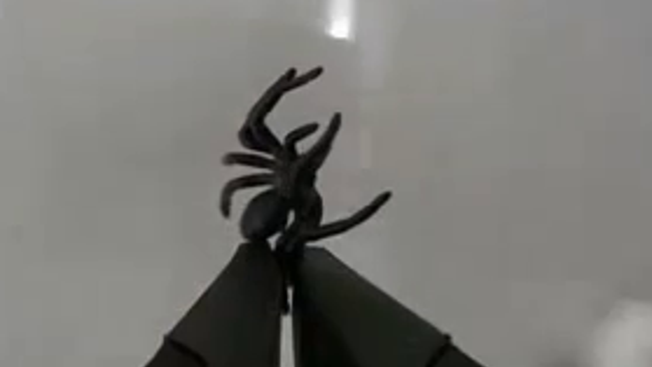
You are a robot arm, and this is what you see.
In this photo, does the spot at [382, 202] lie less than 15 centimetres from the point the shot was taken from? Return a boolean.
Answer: False
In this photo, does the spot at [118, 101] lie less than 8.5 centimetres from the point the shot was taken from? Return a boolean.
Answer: False
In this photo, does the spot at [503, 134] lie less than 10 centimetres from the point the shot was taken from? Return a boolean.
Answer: False
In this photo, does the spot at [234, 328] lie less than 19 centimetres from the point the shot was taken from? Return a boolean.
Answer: True
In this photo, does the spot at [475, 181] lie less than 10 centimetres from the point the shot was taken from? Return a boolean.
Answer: False
